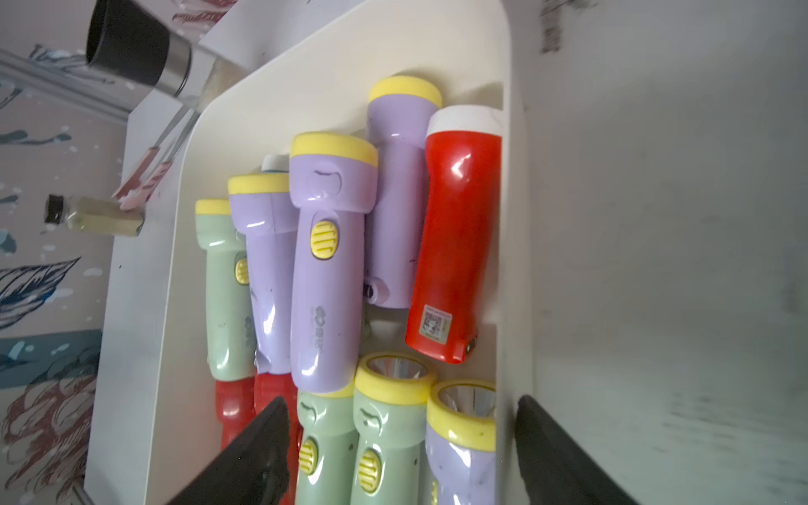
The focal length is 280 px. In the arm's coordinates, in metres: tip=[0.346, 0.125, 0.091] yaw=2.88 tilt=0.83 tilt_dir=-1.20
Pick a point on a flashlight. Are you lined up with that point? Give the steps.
Flashlight: pixel (397, 379)
Spot straight below the gripper: (451, 383)
Gap right in the picture ≈ -0.023 m
Gap up in the picture ≈ 0.000 m
Picture right, in the arm's axes = (cos(yaw), sin(yaw)) = (cos(2.88), sin(2.88)) = (-0.966, 0.259)
Picture up, in the arm's axes = (-sin(yaw), cos(yaw)) = (-0.259, -0.966)
Move = gap right × picture right + gap up × picture up = -0.023 × (-0.966, 0.259) + 0.000 × (-0.259, -0.966) = (0.022, -0.006) m
Target = tip + move = (0.346, 0.125) + (0.022, -0.006) = (0.368, 0.119) m
Distance to move = √(0.022² + (-0.006)²) = 0.023 m
Lined up (within 0.02 m)? 0.023 ≥ 0.02, so no
